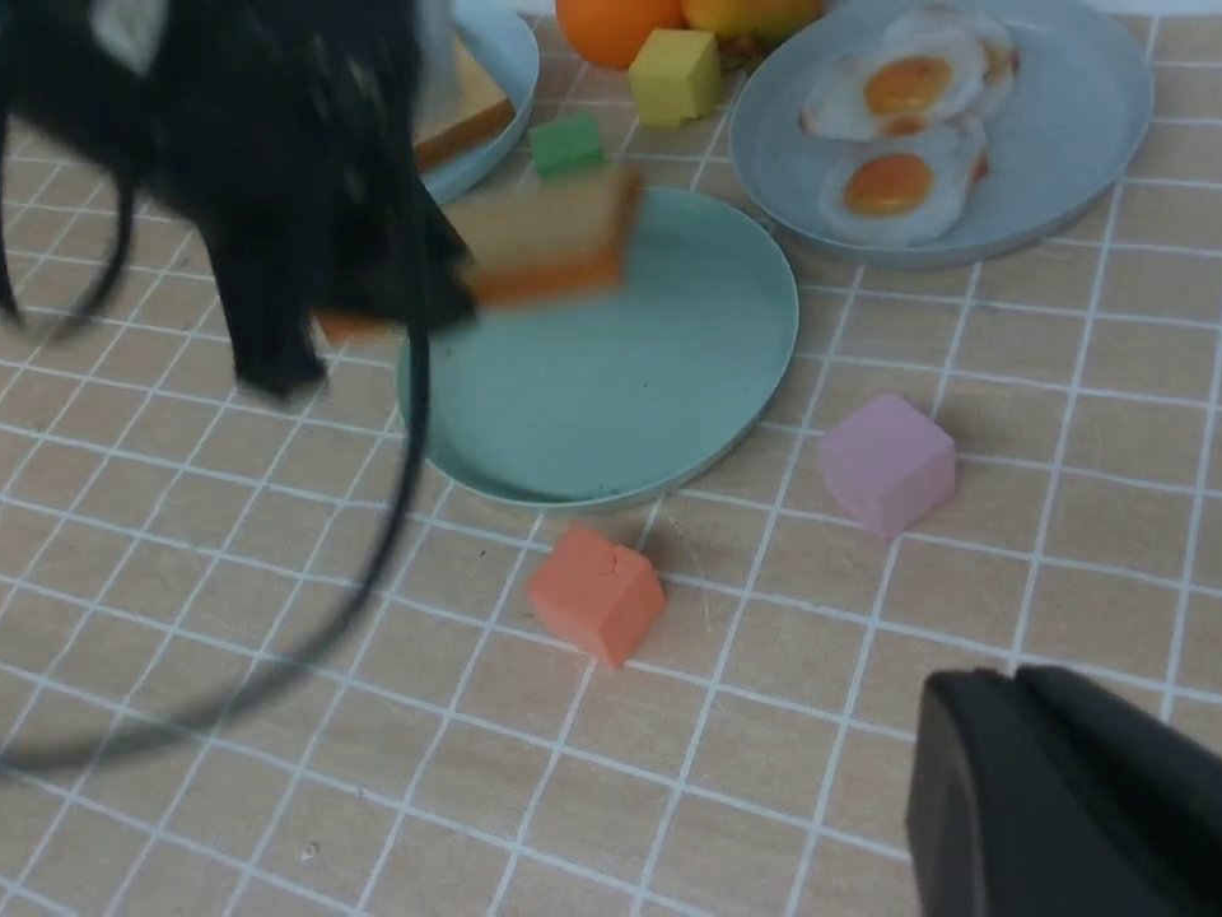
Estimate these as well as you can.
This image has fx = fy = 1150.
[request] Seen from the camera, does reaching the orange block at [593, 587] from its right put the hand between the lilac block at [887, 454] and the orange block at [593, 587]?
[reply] yes
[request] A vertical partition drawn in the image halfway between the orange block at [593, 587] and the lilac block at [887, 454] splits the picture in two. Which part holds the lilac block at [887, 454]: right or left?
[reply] right
